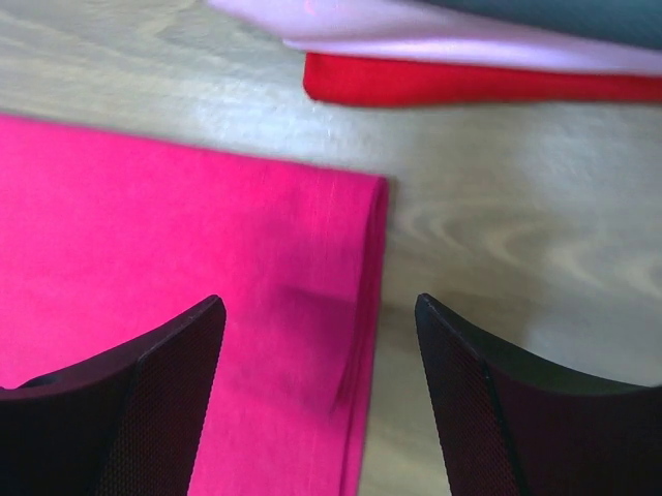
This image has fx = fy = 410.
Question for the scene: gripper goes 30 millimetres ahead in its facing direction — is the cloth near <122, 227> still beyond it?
yes
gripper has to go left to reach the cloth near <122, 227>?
yes
